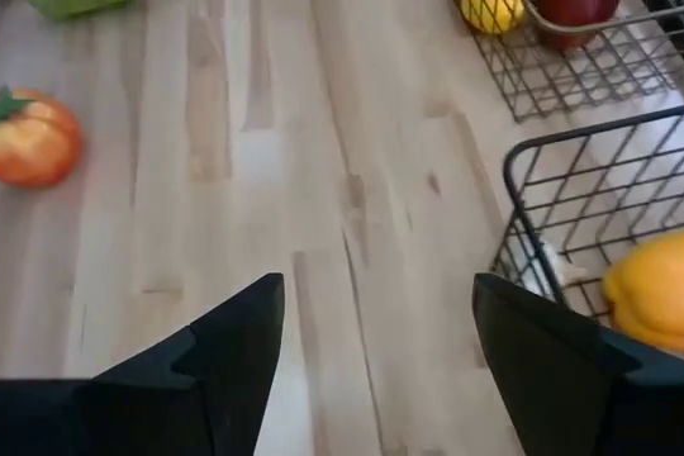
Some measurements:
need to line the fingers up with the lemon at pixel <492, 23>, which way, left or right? Going by the photo, right.
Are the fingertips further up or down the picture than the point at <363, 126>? In the picture, the fingertips appear further down.
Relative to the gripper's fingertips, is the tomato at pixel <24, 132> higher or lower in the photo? The tomato at pixel <24, 132> is higher in the photo.
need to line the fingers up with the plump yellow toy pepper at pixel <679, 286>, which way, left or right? Going by the photo, right.
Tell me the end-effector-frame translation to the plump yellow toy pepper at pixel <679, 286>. You'd move 18.6 cm right, 6.5 cm down and 12.1 cm forward.
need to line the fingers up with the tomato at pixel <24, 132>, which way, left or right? Going by the photo, left.
